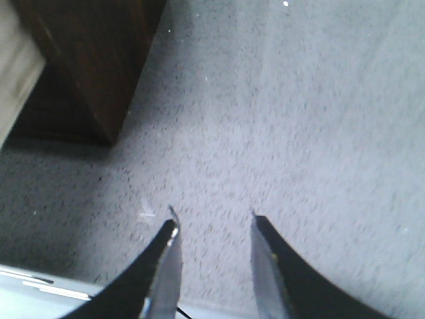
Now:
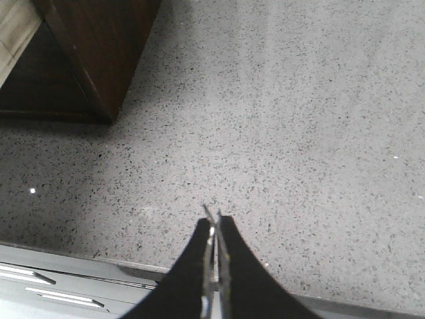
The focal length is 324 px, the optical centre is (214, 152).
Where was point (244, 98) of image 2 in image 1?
[241, 123]
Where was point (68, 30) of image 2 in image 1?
[73, 69]
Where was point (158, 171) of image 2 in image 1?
[157, 197]
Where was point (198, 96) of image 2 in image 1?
[196, 119]
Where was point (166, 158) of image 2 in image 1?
[164, 183]
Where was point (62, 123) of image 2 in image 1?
[63, 144]
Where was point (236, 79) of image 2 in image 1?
[234, 103]
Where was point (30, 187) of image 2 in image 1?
[32, 208]
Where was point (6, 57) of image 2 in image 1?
[14, 103]
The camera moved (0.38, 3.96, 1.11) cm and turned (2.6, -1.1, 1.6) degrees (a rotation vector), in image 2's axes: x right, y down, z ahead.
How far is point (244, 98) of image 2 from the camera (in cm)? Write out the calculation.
In image 1: (241, 123)
Lens distortion: small
Without the rotation = (241, 123) rotated by (-2.6, 1.1, -1.6) degrees = (247, 137)
Shift in y = 137 − 98 = 39 px
Pixels from centre = 137 − 152 = -15 px
Depth = (focal length × move down − pixels from centre × move ahead) / shift = (324 × 3.96 − (-15) × 1.11) / 39 = (1283.04 − (-16.65)) / 39 = 1299.69 / 39 = 33.3 cm
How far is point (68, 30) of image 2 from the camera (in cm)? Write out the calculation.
In image 1: (73, 69)
Lens distortion: small
Without the rotation = (73, 69) rotated by (-2.6, 1.1, -1.6) degrees = (80, 89)
Shift in y = 89 − 30 = 59 px
Pixels from centre = 89 − 152 = -63 px
Depth = (focal length × move down − pixels from centre × move ahead) / shift = (324 × 3.96 − (-63) × 1.11) / 59 = (1283.04 − (-69.93)) / 59 = 1352.97 / 59 = 22.9 cm
